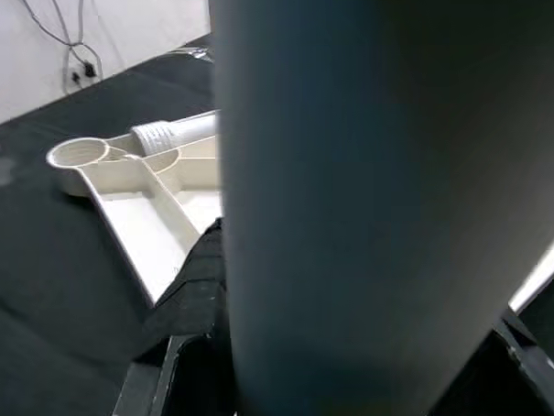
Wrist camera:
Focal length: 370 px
Does the spot at pixel (x=120, y=197) or the spot at pixel (x=418, y=34) sit farther from the camera?
The spot at pixel (x=120, y=197).
What's the depth of the spot at pixel (x=178, y=186) in this frame? No need to be exact.
Roughly 14 inches.
Quick one: depth of the spot at pixel (x=2, y=163)? No need to be exact.
Roughly 17 inches.
Could you check which is nearer to the camera, the spot at pixel (x=513, y=123) or the spot at pixel (x=174, y=170)?
The spot at pixel (x=513, y=123).
how far away is the spot at pixel (x=124, y=172) from the camera in this shot
No need to be exact.
Roughly 14 inches.
